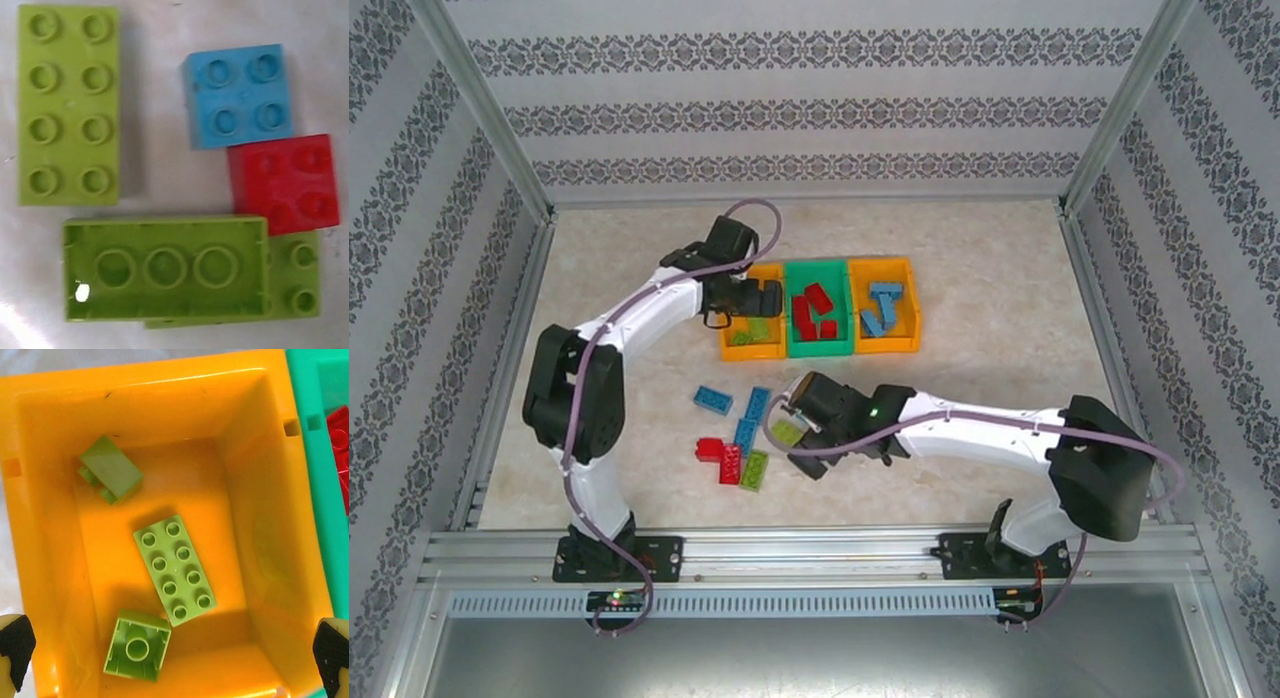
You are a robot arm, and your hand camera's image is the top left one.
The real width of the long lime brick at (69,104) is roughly 1.2 in.
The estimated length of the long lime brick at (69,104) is 2.5 in.
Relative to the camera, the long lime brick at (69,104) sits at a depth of 5.4 in.
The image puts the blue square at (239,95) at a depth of 5.6 in.
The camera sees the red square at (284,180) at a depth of 5.7 in.
